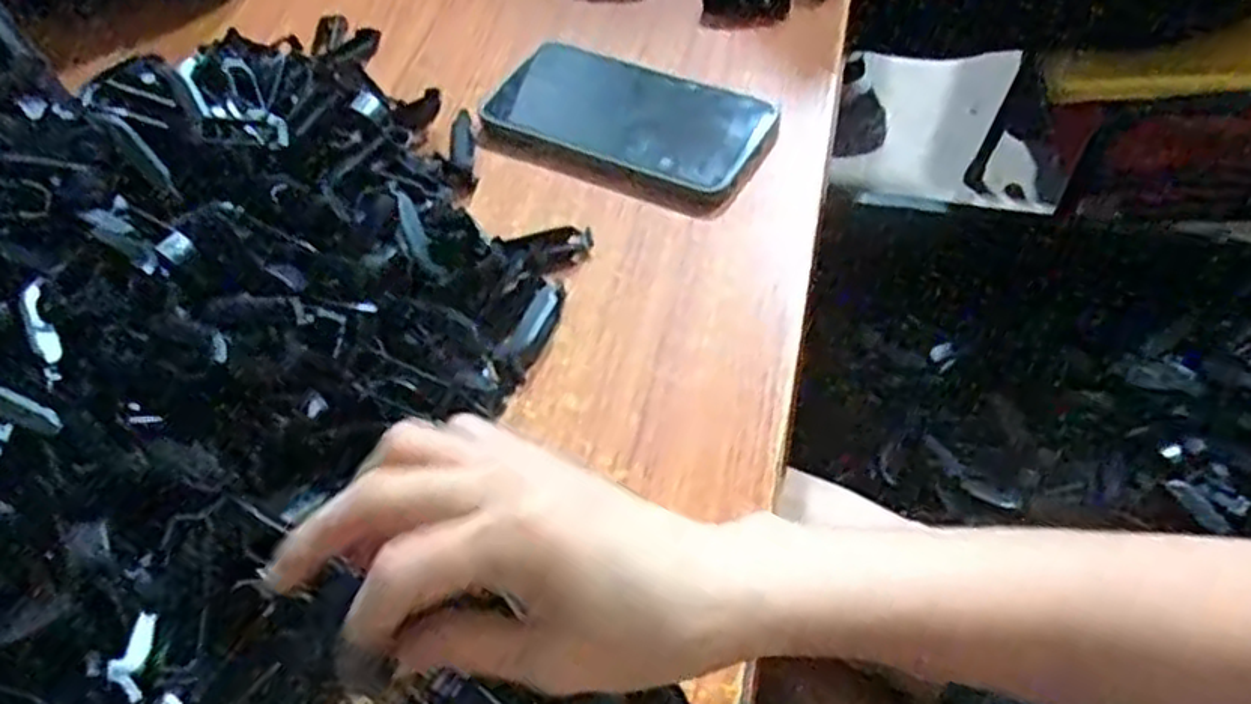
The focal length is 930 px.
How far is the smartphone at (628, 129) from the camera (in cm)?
52.8
